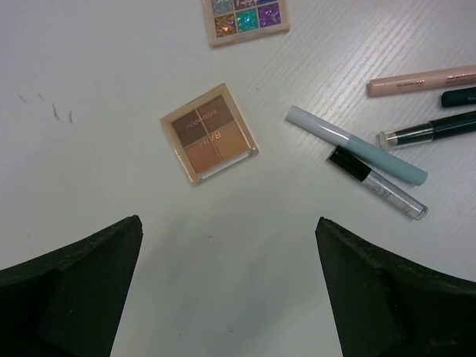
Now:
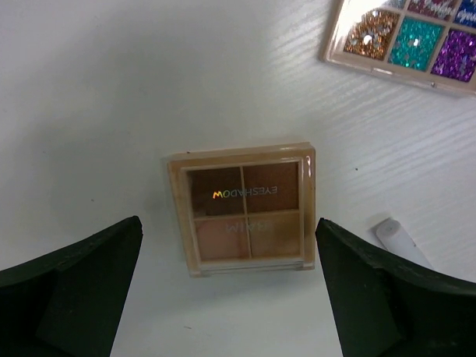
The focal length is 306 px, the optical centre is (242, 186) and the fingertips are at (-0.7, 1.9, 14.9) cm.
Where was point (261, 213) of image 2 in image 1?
[216, 130]
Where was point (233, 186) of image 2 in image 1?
[194, 119]
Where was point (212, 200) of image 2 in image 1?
[187, 132]
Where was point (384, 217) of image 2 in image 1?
[289, 107]
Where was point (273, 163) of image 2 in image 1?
[210, 100]
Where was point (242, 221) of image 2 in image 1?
[207, 138]
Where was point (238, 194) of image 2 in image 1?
[198, 121]
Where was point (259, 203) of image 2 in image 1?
[211, 124]
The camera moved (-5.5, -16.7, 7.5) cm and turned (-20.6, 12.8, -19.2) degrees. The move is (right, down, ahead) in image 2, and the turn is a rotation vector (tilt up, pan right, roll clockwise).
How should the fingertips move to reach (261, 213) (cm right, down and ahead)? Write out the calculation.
Match in image 1: (216, 130)
Lens distortion: small
With the camera's turn undone = (216, 130) rotated by (20.6, -12.8, 19.2) degrees = (181, -21)
Disparity in y = -21 - 213 = -234 px
Pixels from centre = -21 - 186 = -207 px
Depth = (focal length × move down - pixels from centre × move ahead) / disparity = (306 × (-16.7) - (-207) × 7.5) / (-234) = (-5110.2 - (-1552.5)) / (-234) = -3557.7 / (-234) = 15.2 cm
Right of the camera = (x - centre x) × depth / focal length = (261 - 242) × 15.2 / 306 = 0.9 cm
Down from the camera = (y - centre y) × depth / focal length = (213 - 186) × 15.2 / 306 = 1.3 cm
From the fingertips = (right, down, depth) - fingertips = (0.9, 1.3, 15.2) - (-0.7, 1.9, 14.9) = (1.6, -0.6, 0.3) cm
If I closed now, would that point be between the fingertips? maybe
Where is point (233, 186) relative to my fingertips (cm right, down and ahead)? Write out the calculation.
Match in image 1: (194, 119)
Lens distortion: small
With the camera's turn undone = (194, 119) rotated by (20.6, -12.8, 19.2) degrees = (158, -49)
Disparity in y = -49 - 186 = -235 px
Pixels from centre = -49 - 186 = -235 px
Depth = (focal length × move down - pixels from centre × move ahead) / disparity = (306 × (-16.7) - (-235) × 7.5) / (-235) = (-5110.2 - (-1762.5)) / (-235) = -3347.7 / (-235) = 14.2 cm
Right of the camera = (x - centre x) × depth / focal length = (233 - 242) × 14.2 / 306 = -0.4 cm
Down from the camera = (y - centre y) × depth / focal length = (186 - 186) × 14.2 / 306 = 0.0 cm
From the fingertips = (right, down, depth) - fingertips = (-0.4, 0.0, 14.2) - (-0.7, 1.9, 14.9) = (0.3, -1.9, -0.7) cm
If I closed now, would that point be between the fingertips? maybe
